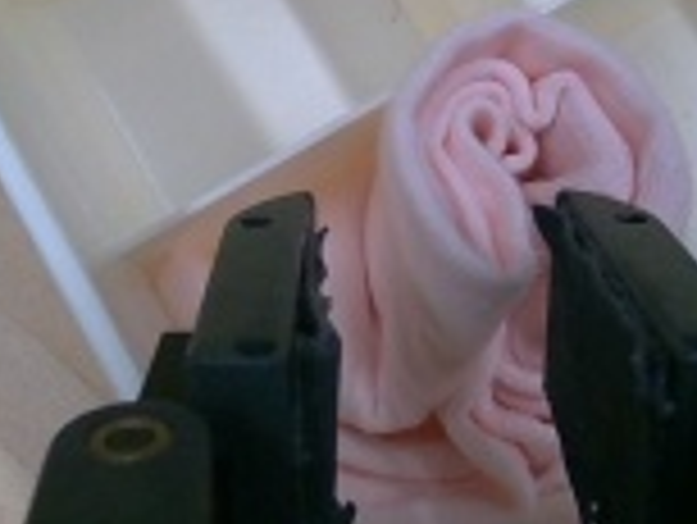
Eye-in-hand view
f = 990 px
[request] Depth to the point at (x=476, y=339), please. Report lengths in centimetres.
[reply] 12.2 cm
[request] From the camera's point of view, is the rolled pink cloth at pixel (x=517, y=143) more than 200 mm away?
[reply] no
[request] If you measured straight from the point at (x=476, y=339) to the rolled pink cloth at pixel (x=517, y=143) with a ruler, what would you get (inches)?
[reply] 1.0 in
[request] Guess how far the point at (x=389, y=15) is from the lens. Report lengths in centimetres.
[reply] 17.9 cm
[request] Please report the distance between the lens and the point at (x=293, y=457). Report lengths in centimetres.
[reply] 7.2 cm
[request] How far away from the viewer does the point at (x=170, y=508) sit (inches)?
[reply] 2.4 in
